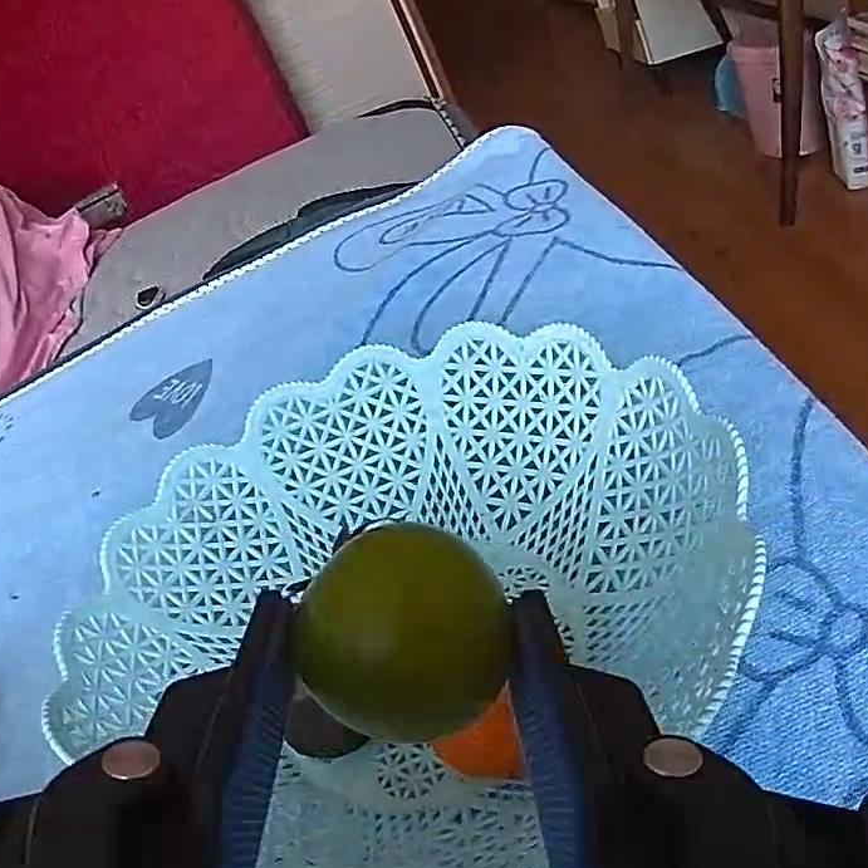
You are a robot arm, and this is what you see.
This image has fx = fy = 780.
Give me the width of the green fruit seen at 401,632, please. Give it in inches.
Answer: 1.3 inches
Estimate depth: the green fruit seen at 401,632. Give it in inches.
Answer: 4.3 inches
What's the camera's distance to the basket seen at 467,416? Give it in inches.
Answer: 11.4 inches
